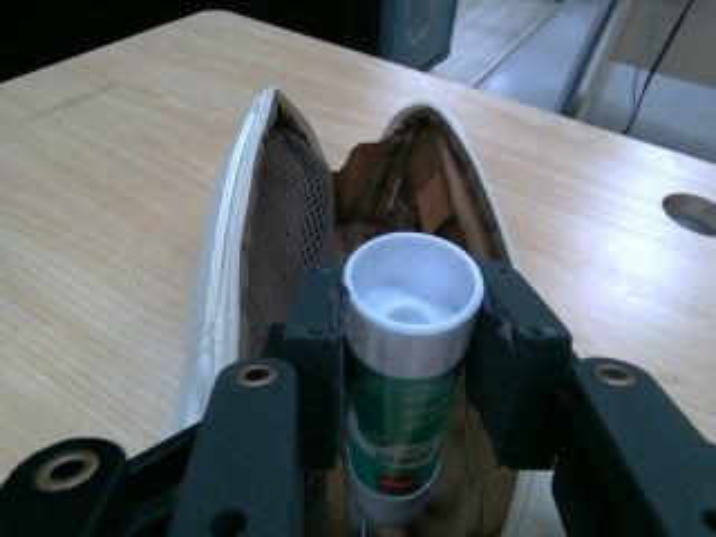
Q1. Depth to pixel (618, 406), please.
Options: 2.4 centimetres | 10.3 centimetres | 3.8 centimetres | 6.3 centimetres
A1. 6.3 centimetres

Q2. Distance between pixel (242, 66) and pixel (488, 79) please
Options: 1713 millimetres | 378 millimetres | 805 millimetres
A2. 1713 millimetres

